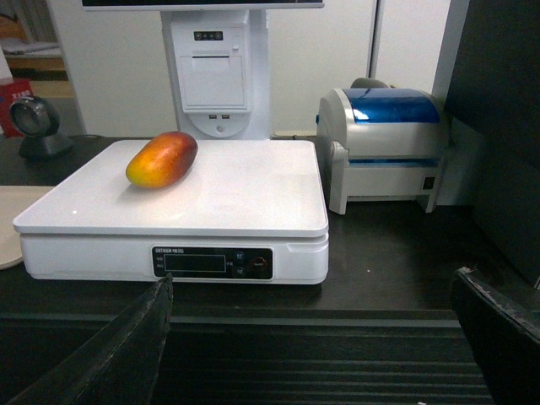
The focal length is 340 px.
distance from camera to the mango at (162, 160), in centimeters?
41.6 centimeters
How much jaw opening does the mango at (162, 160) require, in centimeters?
5.9 centimeters
